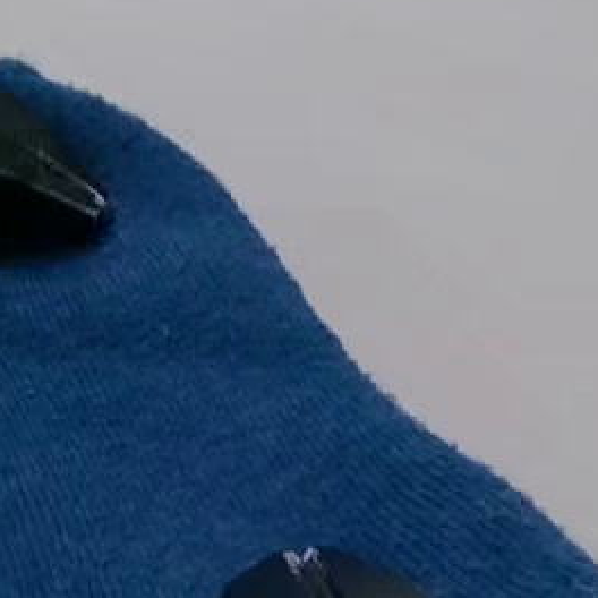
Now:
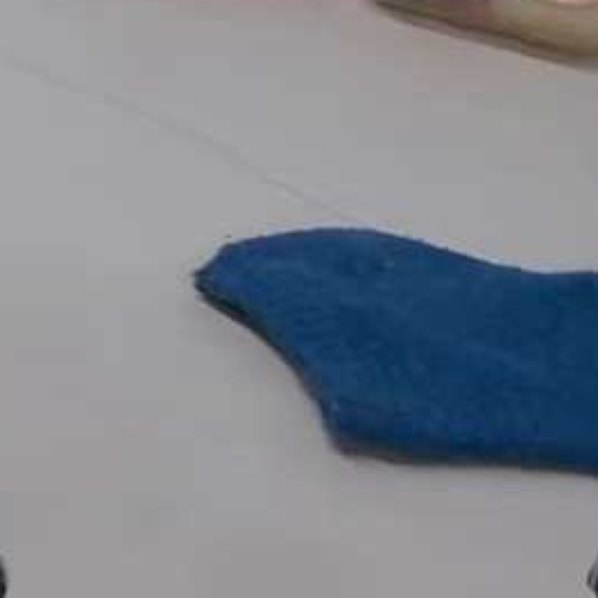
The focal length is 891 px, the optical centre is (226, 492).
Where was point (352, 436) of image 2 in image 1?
out of view
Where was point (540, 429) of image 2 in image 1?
out of view
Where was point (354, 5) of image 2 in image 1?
out of view
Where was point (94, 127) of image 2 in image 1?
out of view
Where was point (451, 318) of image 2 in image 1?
out of view
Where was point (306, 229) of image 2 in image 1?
out of view
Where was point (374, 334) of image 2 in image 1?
out of view
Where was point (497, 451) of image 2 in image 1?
out of view
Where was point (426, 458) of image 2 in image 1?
out of view
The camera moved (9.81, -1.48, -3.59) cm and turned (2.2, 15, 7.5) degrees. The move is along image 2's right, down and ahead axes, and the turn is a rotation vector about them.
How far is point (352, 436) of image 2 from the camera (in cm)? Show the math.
Match in image 1: out of view, so can't triangulate
Depth by eye ~ 19.3 cm
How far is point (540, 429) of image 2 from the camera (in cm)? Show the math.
Match in image 1: out of view, so can't triangulate
Depth by eye ~ 19.5 cm
